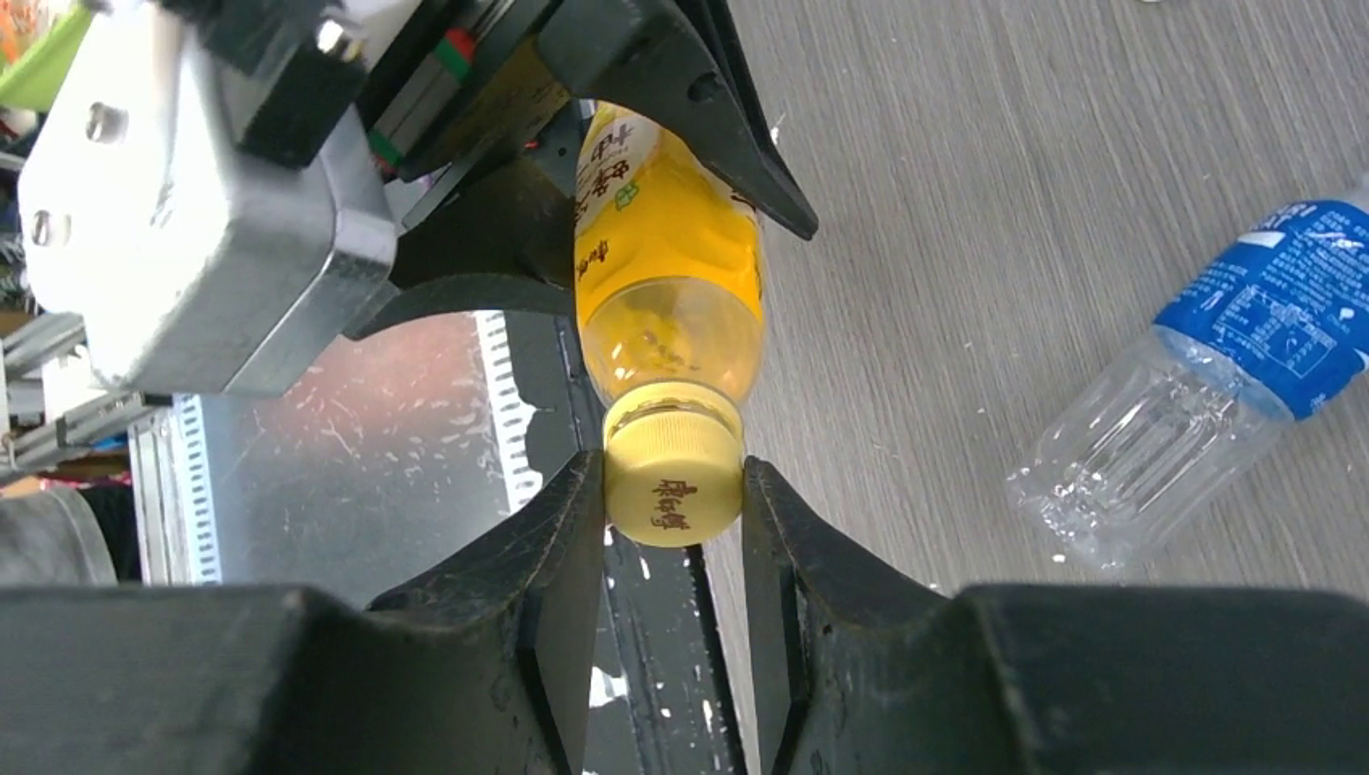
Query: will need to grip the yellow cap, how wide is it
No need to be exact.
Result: 27 millimeters
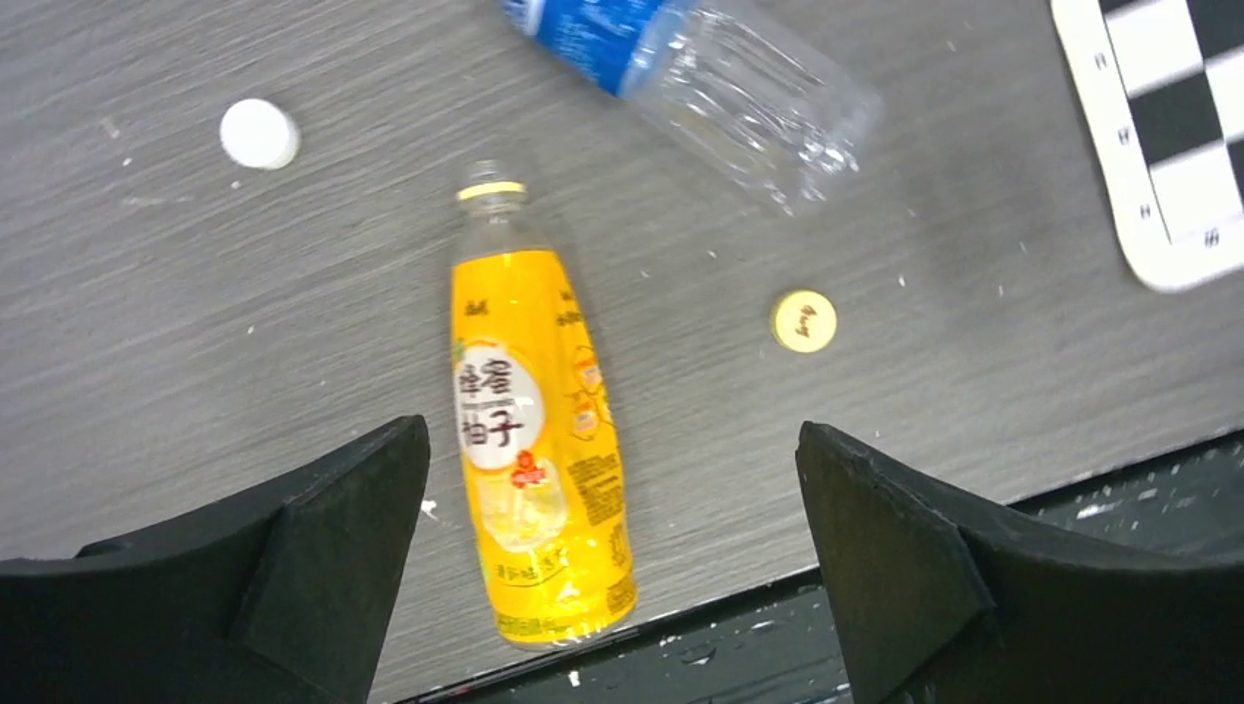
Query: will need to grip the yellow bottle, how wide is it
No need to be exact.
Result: 70 millimeters
